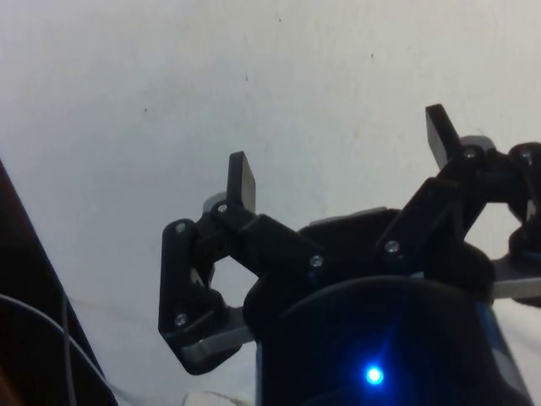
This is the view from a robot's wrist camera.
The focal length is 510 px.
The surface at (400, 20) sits 483 mm from the camera.
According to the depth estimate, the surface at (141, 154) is 578 mm from the camera.
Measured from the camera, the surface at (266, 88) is 527 mm away.
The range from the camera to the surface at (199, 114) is 546 mm.
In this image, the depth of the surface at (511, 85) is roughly 518 mm.
